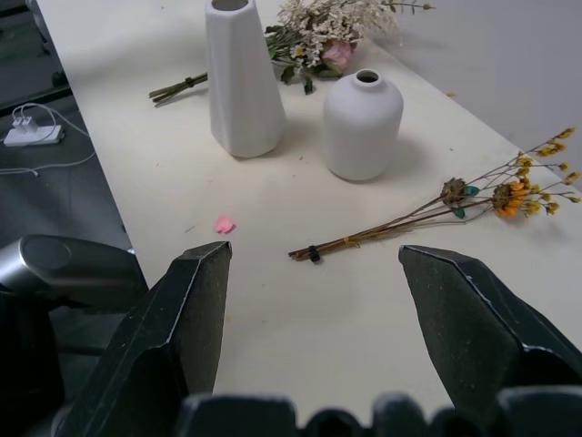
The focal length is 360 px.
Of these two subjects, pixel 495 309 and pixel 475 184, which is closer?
pixel 495 309

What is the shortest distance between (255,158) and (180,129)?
0.332 feet

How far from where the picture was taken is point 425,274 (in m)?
0.091

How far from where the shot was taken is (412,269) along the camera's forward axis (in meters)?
0.100

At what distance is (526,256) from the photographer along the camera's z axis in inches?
12.25

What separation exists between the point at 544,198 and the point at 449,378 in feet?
1.119

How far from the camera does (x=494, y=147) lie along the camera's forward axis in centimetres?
38.5

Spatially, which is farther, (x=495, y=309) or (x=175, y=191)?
(x=175, y=191)

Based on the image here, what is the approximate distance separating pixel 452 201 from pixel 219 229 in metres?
0.221

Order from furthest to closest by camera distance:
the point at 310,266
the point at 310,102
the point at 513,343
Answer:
the point at 310,102 → the point at 310,266 → the point at 513,343

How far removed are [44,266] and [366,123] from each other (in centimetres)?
40.6

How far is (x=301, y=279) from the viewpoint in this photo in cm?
30.6

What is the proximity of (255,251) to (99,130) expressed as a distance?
0.252m

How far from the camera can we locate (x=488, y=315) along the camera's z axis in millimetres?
65

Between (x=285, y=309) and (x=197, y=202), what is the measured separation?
0.139 metres

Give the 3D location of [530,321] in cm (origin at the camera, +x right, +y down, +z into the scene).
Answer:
(4.3, 1.8, 6.3)

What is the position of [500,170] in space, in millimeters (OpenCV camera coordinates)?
(219, -49, 366)

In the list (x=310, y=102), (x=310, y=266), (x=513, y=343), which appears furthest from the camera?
(x=310, y=102)

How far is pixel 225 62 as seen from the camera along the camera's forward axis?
0.305 metres

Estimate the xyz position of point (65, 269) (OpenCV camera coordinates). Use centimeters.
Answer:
(-27.6, 6.2, 44.4)

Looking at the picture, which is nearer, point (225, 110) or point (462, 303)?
point (462, 303)

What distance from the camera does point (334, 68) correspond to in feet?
1.474

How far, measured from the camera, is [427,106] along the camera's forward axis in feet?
1.409
